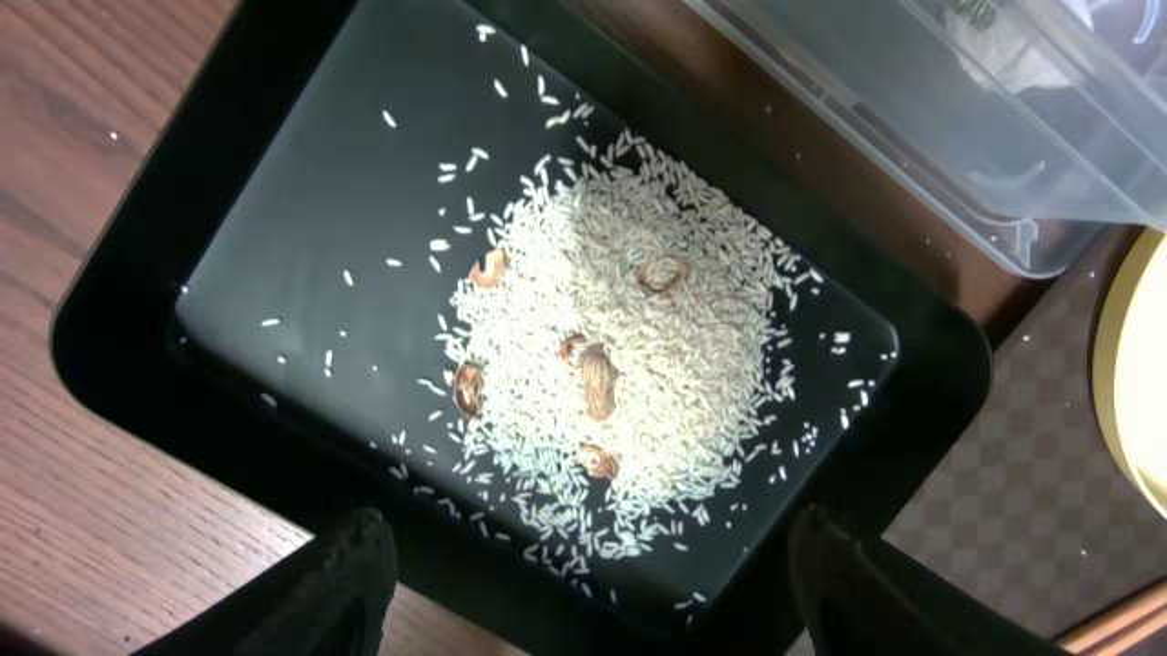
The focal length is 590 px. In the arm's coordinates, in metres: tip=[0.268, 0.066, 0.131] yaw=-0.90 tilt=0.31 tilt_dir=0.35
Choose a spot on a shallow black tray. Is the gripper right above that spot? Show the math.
Shallow black tray: at (128, 376)
Going straight down, the gripper lands at: (549, 360)
Offset right in the image ≈ -0.144 m
Offset up in the image ≈ -0.001 m
Image right, in the arm's axes = (cos(yaw), sin(yaw)) = (cos(-0.90), sin(-0.90)) = (0.622, -0.783)
Image up, in the arm's axes = (-sin(yaw), cos(yaw)) = (0.783, 0.622)
Move = offset right · image right + offset up · image up = -0.144 · (0.622, -0.783) + (-0.001) · (0.783, 0.622) = (-0.090, 0.112) m
Target = tip + move = (0.268, 0.066) + (-0.090, 0.112) = (0.178, 0.178) m
Distance to move = √((-0.090)² + 0.112²) = 0.144 m
Lined up (within 0.02 m)? 0.144 ≥ 0.02, so no
